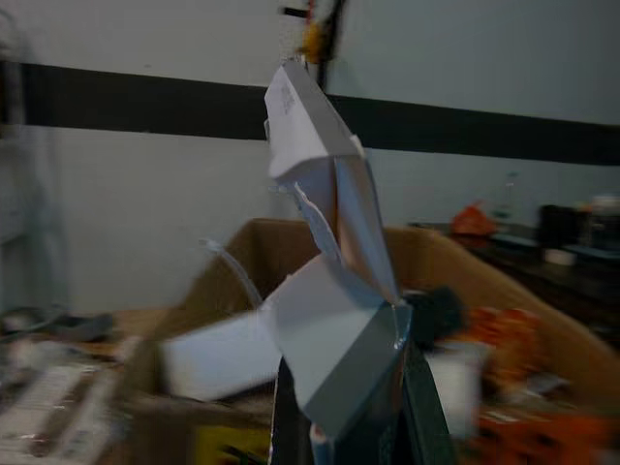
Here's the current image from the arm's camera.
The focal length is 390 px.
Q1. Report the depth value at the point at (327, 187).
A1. 6.1 centimetres

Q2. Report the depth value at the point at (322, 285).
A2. 6.6 centimetres

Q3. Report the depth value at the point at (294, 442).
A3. 6.2 centimetres

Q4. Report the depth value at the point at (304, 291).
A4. 6.6 centimetres

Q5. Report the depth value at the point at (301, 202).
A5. 6.7 centimetres

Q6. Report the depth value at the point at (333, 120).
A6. 6.7 centimetres

